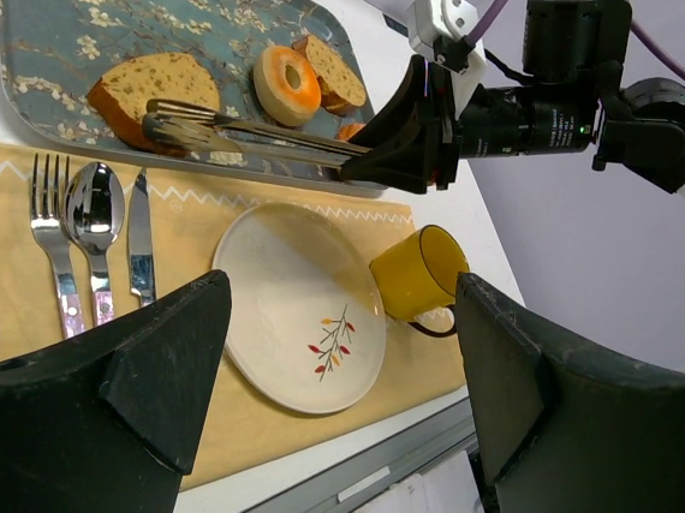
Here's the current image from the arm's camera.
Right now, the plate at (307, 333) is thirty centimetres from the gripper tips.
